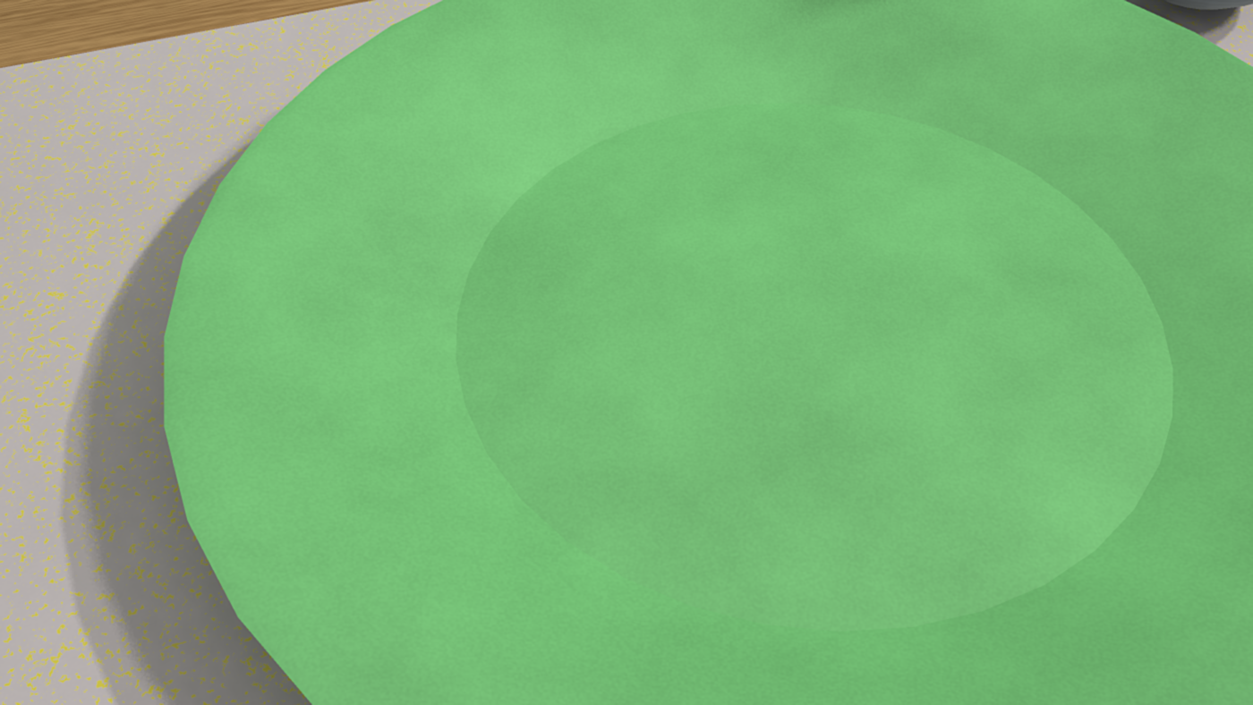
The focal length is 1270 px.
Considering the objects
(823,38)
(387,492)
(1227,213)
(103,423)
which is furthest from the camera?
(823,38)

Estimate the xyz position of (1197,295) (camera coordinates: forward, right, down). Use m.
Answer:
(0.280, 0.126, -0.013)

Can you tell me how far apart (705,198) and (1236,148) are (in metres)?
0.126

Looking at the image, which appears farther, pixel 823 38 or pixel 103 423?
pixel 823 38

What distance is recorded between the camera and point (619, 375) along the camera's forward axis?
269mm

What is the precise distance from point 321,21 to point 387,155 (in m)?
0.084

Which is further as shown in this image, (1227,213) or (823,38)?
(823,38)

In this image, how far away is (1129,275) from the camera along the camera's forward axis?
288 mm

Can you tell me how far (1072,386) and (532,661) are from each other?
129 millimetres

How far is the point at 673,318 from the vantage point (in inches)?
11.04

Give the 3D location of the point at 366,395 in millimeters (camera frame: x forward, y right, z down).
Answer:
(258, -53, 9)

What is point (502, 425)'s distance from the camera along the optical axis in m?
0.260

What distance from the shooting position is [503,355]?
0.273 m

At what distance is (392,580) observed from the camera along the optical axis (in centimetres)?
22.5

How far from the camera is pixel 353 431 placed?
251 millimetres

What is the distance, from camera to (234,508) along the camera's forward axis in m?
0.229

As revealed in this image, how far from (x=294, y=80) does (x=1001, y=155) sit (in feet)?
0.617

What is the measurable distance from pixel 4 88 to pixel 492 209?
148mm

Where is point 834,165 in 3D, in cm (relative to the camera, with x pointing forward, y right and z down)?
(31.5, 5.2, -4.6)

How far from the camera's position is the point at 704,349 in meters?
0.274

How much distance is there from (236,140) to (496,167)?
72 mm

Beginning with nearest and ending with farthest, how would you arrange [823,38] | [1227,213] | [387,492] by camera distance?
1. [387,492]
2. [1227,213]
3. [823,38]
